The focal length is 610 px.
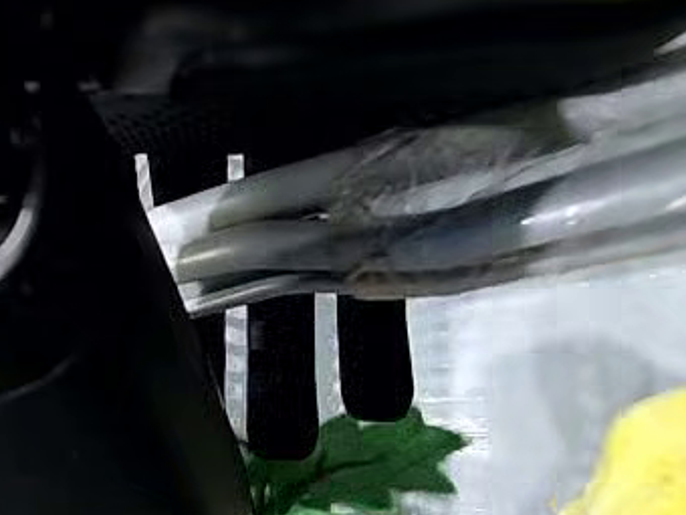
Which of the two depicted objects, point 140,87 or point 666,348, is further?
point 666,348

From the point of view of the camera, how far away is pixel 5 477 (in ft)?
0.18

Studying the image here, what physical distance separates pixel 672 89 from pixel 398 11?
0.111 ft

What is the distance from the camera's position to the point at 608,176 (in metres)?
0.08

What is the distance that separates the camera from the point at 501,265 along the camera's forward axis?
0.08 metres

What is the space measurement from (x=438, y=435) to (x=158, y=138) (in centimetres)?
10.8

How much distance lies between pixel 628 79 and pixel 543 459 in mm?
300

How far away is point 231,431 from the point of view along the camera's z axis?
74mm

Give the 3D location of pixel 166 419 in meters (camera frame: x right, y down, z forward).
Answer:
(-0.019, 0.017, 0.061)

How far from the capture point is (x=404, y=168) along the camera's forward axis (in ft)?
0.28

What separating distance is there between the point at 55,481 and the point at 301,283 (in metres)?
0.05

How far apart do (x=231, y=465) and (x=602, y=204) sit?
0.05m

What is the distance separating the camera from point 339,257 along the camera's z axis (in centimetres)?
8.7

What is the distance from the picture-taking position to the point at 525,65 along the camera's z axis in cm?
6.5

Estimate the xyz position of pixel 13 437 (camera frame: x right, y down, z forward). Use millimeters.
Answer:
(-32, 17, 52)

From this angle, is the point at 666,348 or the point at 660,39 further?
the point at 666,348

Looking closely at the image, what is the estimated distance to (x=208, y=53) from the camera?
0.181ft

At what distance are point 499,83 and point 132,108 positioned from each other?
0.05 m

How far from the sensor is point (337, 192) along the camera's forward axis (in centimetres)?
8.6

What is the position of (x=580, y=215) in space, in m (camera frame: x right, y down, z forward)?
(0.027, -0.004, 0.078)
